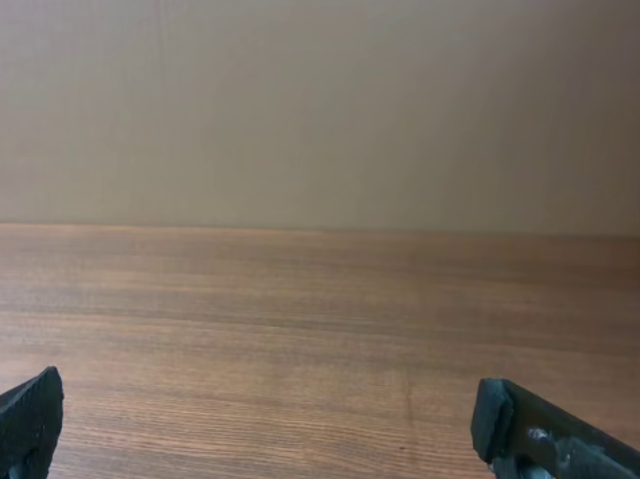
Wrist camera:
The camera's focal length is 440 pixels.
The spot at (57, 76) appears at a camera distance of 54.9 centimeters.
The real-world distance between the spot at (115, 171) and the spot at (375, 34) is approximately 39.7 centimeters.
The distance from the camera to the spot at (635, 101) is 56.0 centimeters.
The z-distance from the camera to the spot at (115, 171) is 60.4 centimeters.
